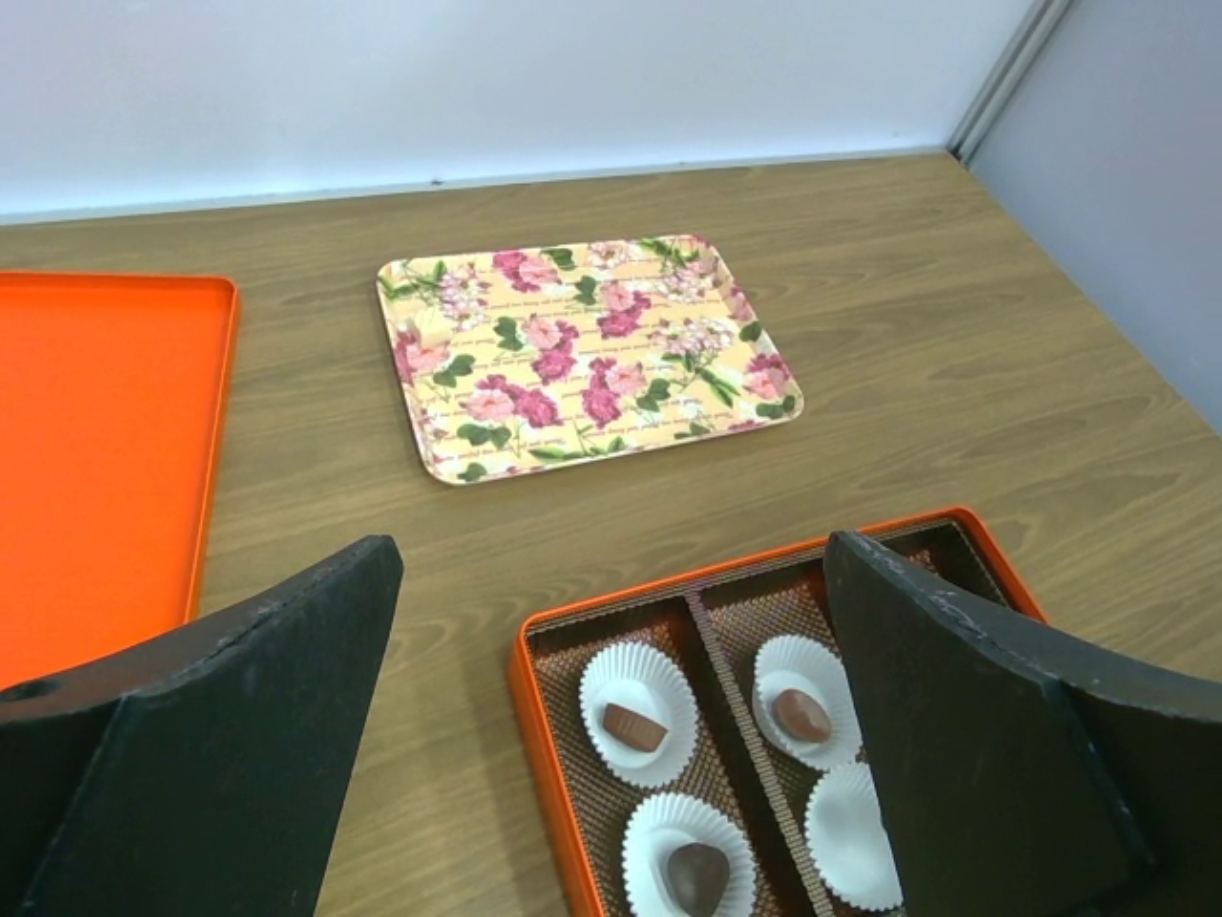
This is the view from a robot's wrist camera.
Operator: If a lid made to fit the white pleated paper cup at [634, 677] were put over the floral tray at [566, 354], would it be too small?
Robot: yes
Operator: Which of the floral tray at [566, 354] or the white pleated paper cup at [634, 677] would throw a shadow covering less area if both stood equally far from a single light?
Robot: the white pleated paper cup
